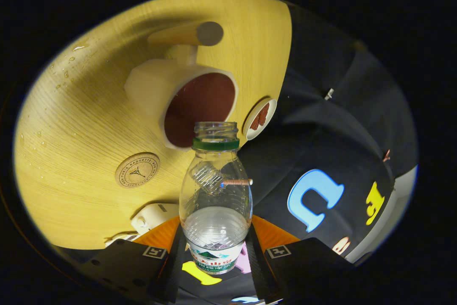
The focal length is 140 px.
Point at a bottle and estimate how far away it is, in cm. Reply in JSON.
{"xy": [216, 202], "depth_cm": 8.6}
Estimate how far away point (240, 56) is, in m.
0.209
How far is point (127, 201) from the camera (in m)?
0.263
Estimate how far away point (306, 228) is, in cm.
48.8
